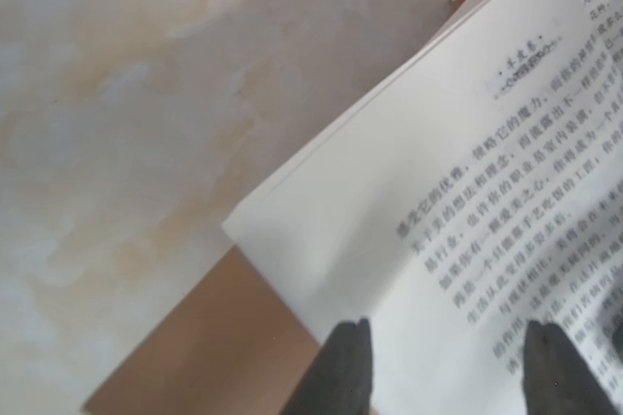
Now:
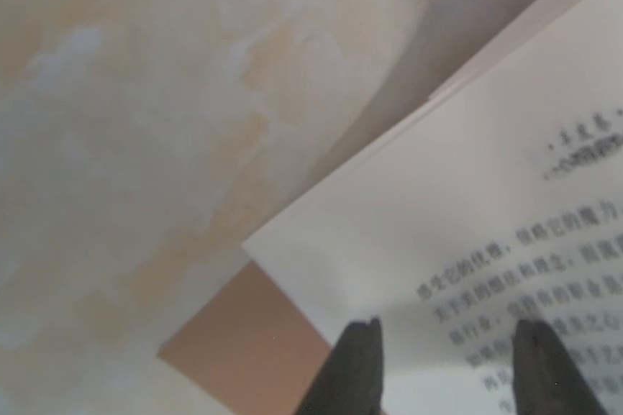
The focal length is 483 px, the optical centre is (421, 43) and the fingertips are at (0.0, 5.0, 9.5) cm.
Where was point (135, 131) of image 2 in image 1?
[166, 128]
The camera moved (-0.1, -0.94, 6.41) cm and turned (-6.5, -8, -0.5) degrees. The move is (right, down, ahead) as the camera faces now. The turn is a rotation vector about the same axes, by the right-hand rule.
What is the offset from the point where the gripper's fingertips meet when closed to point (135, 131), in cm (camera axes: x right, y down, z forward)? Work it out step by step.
Same point in image 1: (166, 128)
Lens distortion: small
With the camera's turn undone = (166, 128) rotated by (6.5, 8, 0.5) degrees = (249, 67)
Shift in x = 249 - 135 = 114 px
Pixels from centre = 249 - 421 = -172 px
Depth = (focal length * move right - pixels from centre * move ahead) / shift = (483 * (-0.1) - (-172) * 6.41) / 114 = (-48.3 - (-1102.52)) / 114 = 1054.22 / 114 = 9.2 cm
Right of the camera = (x - centre x) * depth / focal length = (135 - 421) * 9.2 / 483 = -5.4 cm
Down from the camera = (y - centre y) * depth / focal length = (131 - 43) * 9.2 / 483 = 1.7 cm
From the fingertips = (right, down, depth) - fingertips = (-5.4, 1.7, 9.2) - (0.0, 5.0, 9.5) = (-5.4, -3.3, -0.3) cm
If I closed now, would that point be between the fingertips? no
